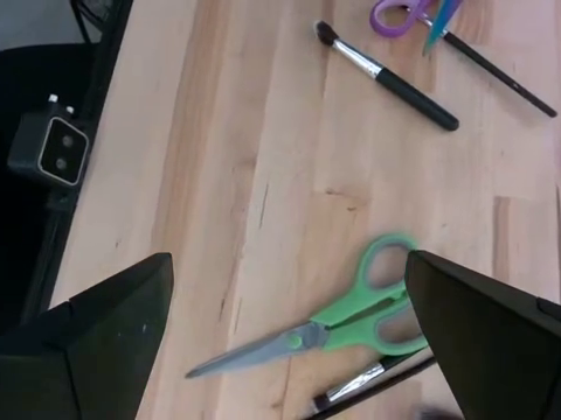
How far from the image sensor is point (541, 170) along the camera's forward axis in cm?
28.5

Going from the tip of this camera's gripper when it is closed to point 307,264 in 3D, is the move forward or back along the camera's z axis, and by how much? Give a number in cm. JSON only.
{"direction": "forward", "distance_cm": 16.8}

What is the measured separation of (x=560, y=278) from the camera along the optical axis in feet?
0.873

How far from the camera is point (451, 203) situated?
0.926ft

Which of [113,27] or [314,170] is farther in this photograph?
[113,27]

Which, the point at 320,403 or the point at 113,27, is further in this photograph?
the point at 113,27

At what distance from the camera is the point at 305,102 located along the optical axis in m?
0.308

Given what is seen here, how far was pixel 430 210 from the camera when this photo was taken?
0.282 m

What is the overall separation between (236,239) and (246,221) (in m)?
0.016

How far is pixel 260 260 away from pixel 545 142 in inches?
9.04

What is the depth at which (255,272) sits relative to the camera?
27.8 cm

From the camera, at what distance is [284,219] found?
286mm

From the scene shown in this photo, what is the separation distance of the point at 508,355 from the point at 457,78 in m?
0.282

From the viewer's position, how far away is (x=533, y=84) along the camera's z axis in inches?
11.87

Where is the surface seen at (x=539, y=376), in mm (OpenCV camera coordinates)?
(46, 30, 69)

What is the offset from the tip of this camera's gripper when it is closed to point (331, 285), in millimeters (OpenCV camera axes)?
(30, 36, 163)

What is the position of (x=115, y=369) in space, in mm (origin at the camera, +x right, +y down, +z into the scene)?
(-32, 31, 73)

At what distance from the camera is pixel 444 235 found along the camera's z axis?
0.277 meters

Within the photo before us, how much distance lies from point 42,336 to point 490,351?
86 mm

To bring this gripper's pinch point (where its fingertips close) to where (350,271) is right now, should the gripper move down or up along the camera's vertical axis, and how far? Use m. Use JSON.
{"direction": "down", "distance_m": 0.026}

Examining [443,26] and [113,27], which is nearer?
[443,26]

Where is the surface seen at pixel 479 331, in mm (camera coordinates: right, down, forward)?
(43, 27, 85)

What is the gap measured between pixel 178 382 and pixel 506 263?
24.3cm

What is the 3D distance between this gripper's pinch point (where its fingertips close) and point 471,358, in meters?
0.046

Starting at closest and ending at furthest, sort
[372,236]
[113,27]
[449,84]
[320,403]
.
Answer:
1. [320,403]
2. [372,236]
3. [449,84]
4. [113,27]

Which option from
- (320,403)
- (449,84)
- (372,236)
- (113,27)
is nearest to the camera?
(320,403)

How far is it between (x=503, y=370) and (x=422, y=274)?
1.45 inches
